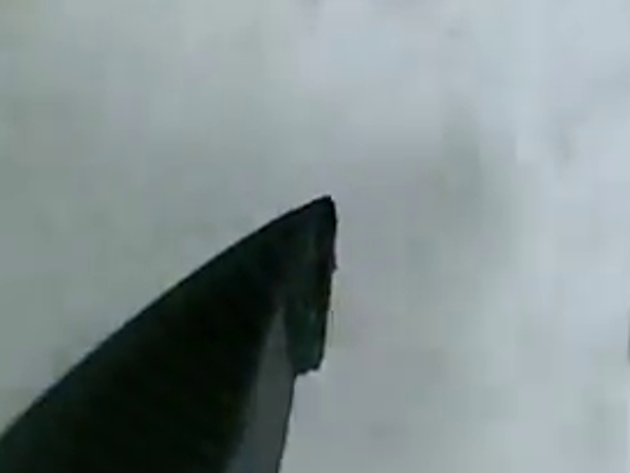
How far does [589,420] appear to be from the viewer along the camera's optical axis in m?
0.17

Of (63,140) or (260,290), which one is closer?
(260,290)

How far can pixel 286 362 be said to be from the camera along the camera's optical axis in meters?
0.12

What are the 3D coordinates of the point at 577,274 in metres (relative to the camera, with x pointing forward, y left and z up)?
(0.167, -0.042, -0.006)

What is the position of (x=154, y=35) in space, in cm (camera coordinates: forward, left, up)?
(17.6, 2.7, 3.4)

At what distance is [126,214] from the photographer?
174 millimetres

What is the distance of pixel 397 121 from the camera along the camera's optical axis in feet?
0.56

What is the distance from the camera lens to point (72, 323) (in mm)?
173

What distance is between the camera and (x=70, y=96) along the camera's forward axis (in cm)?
17.6

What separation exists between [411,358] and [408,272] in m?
0.01

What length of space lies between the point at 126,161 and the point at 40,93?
1.8cm

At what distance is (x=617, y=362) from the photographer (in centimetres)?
16.6

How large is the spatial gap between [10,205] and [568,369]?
0.306 feet

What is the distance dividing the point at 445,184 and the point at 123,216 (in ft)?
0.17

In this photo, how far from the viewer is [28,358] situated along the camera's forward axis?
173mm

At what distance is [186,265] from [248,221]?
0.01 m

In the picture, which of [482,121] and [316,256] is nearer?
[316,256]

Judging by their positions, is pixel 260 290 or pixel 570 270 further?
pixel 570 270

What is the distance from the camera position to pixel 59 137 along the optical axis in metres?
0.18

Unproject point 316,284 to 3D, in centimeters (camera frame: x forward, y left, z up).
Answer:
(12.9, 0.0, -0.6)
